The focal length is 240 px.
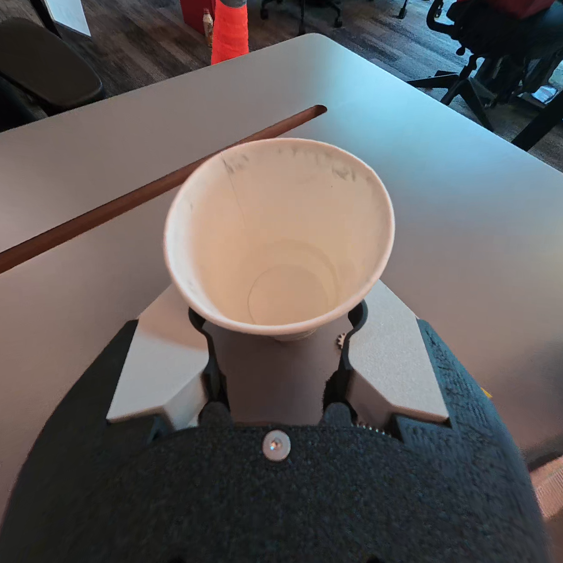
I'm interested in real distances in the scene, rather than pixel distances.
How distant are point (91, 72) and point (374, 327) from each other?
1.473 feet

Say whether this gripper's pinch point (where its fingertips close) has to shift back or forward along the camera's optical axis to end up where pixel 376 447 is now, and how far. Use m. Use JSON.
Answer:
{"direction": "back", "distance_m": 0.103}

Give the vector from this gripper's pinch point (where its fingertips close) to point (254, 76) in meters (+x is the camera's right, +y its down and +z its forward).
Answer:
(-0.039, -0.281, 0.187)

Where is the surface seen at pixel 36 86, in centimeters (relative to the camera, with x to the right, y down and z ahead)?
(-29.2, -23.2, 28.1)

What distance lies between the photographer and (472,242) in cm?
23.8

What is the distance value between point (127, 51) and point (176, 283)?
241.1 cm

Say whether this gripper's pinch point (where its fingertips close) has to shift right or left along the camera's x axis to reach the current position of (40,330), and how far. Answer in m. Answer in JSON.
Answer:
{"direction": "left", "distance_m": 0.177}

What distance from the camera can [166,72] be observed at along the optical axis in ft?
5.04

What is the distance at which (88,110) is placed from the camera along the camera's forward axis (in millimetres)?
280

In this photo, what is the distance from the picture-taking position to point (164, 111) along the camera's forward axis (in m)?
0.29

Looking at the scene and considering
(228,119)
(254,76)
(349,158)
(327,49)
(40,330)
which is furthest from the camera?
(327,49)

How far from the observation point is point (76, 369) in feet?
0.54

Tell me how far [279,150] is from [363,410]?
112 mm

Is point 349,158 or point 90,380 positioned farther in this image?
point 349,158

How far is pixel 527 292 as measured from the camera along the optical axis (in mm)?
218

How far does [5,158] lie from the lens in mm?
240

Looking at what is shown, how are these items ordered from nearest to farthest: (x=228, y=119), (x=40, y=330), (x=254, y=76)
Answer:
(x=40, y=330) < (x=228, y=119) < (x=254, y=76)

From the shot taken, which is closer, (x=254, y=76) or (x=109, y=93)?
(x=254, y=76)

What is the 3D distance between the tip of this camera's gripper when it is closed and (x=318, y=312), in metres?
0.04

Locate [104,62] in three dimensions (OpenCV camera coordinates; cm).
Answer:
(-115.2, -143.0, 154.1)

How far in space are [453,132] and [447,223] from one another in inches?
6.46

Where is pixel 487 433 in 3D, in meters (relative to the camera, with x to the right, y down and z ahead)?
(0.049, 0.036, 0.056)

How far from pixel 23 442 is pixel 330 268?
21.5 cm

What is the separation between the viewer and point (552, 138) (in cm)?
152.6

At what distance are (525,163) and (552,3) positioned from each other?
1703 mm

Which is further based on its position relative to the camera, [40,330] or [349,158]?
[40,330]

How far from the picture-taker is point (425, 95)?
0.35 metres
